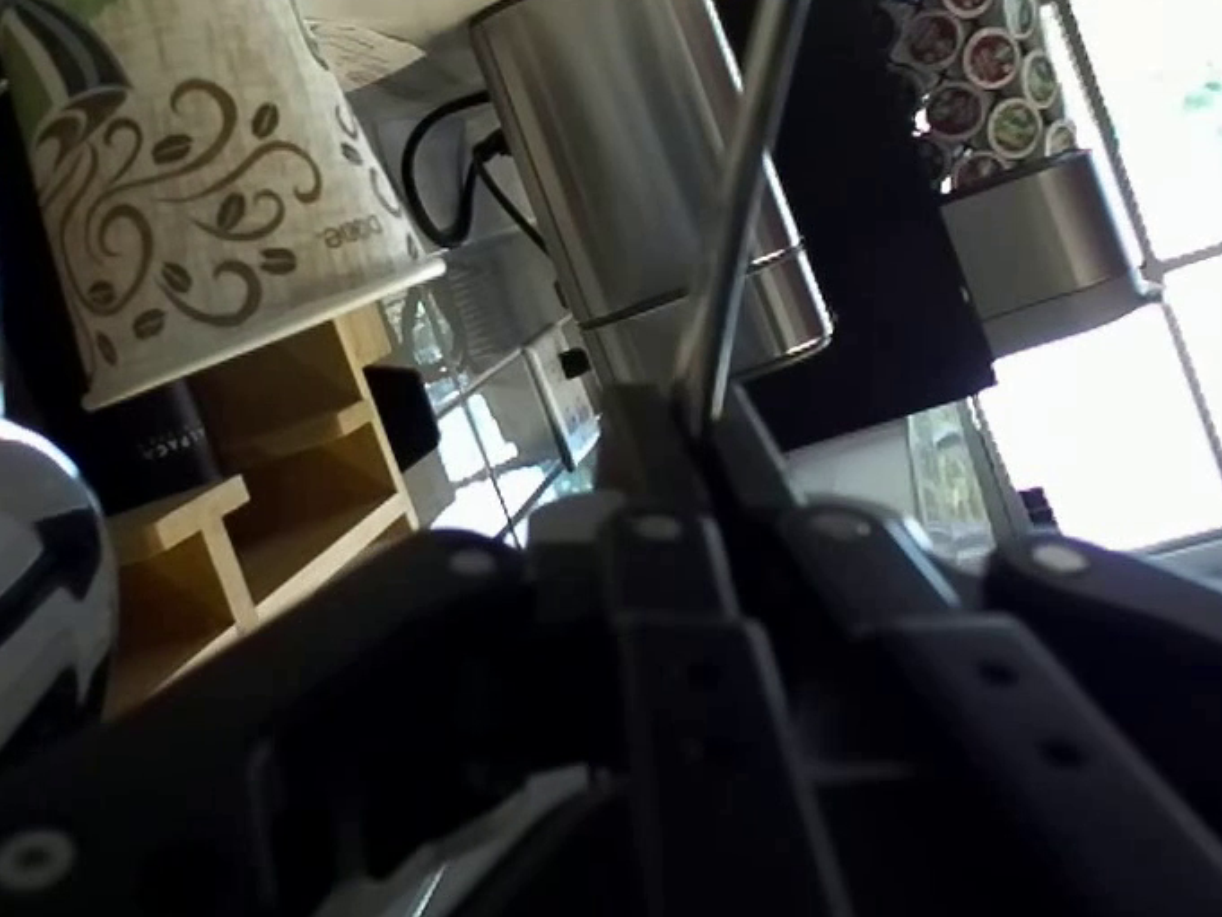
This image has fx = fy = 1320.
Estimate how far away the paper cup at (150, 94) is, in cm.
28.6
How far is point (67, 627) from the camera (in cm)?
17.3
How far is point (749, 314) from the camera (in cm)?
63.6
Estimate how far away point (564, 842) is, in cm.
9.0
